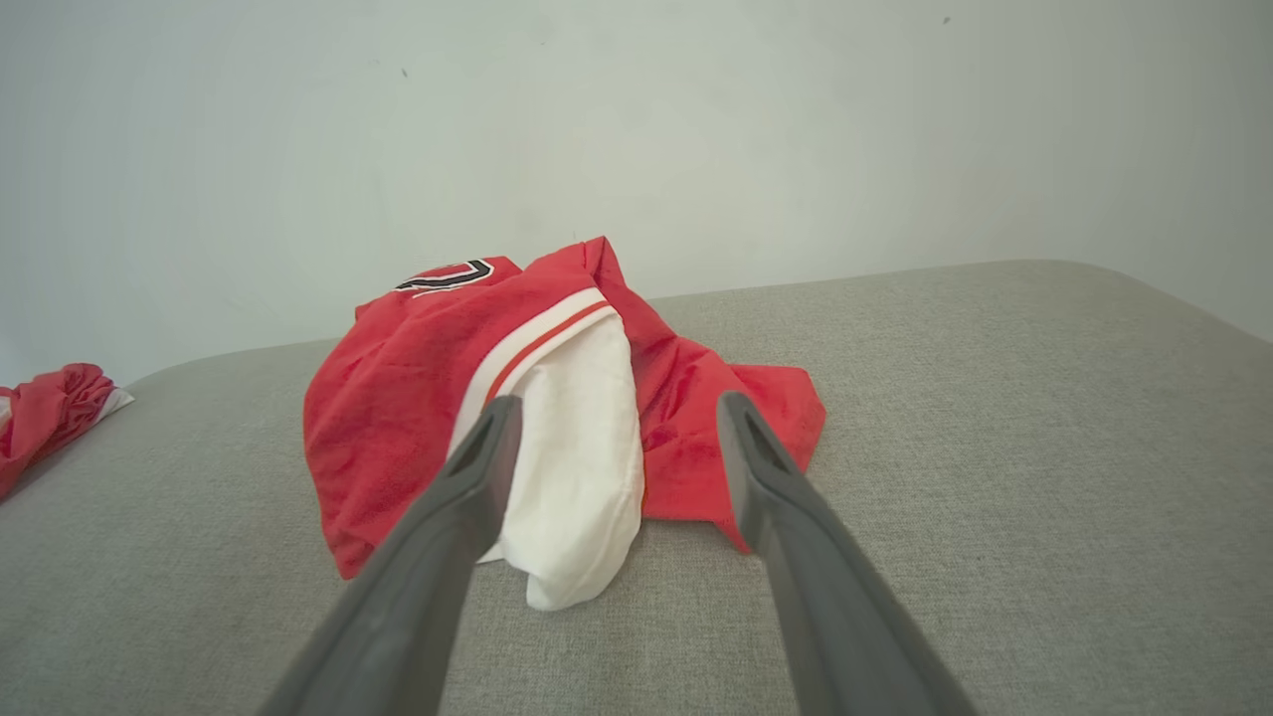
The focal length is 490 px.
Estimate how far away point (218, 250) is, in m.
0.672
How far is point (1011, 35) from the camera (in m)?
0.466
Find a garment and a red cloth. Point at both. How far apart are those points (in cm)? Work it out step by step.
Garment: at (488, 329), depth ≈ 21.2 cm
Red cloth: at (386, 409), depth ≈ 20.2 cm
Gap in the image plane ≈ 5.3 cm
Depth gap = 21.2 − 20.2 = 1.0 cm
Distance = √(gap in the image plane² + depth gap²) = √(5.3² + 1.0²) = 5.4 cm
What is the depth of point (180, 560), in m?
0.252
